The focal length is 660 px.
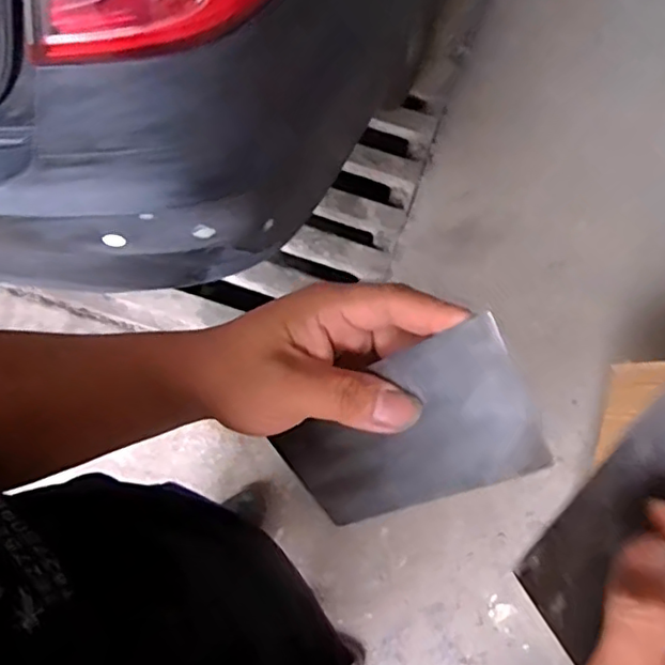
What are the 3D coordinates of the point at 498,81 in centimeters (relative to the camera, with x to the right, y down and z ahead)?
(47.2, -71.1, 187.1)

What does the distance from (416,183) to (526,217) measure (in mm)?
295

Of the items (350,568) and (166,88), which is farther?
(350,568)

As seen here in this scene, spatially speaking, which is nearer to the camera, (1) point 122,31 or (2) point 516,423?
(2) point 516,423

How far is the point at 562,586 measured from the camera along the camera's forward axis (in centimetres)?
31.2

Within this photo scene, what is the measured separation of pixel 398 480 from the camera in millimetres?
319

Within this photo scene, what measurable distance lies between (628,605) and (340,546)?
3.991 feet

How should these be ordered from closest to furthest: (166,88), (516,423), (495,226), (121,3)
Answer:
(516,423), (121,3), (166,88), (495,226)

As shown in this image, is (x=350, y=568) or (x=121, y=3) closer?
(x=121, y=3)

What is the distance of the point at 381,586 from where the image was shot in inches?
53.14

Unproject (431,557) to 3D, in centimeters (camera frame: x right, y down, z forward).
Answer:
(20.2, 45.9, 134.5)

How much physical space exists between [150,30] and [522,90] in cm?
146.7

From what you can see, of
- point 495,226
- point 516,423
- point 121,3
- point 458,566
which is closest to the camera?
point 516,423

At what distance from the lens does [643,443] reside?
297 millimetres

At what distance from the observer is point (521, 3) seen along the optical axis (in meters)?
1.892

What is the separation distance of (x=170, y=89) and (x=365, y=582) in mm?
1034

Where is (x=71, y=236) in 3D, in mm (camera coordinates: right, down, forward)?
(-361, -132, 910)

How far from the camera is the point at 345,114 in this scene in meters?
1.054

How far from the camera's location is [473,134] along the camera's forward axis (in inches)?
69.34

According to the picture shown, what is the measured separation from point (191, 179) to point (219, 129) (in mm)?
78

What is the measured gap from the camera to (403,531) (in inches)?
54.82

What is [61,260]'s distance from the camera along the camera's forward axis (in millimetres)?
973

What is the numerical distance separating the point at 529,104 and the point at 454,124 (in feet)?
0.906
